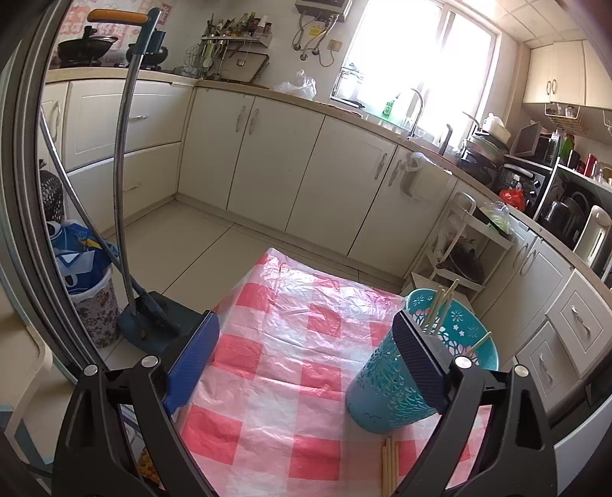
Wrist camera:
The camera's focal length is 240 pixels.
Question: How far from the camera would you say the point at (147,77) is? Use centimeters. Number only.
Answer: 62.3

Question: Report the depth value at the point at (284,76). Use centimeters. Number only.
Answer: 134.4

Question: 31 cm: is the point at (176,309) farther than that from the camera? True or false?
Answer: true

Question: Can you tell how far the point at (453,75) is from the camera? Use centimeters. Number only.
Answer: 115.1

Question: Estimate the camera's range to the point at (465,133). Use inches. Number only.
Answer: 52.7

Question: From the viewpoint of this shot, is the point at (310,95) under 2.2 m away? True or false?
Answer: true

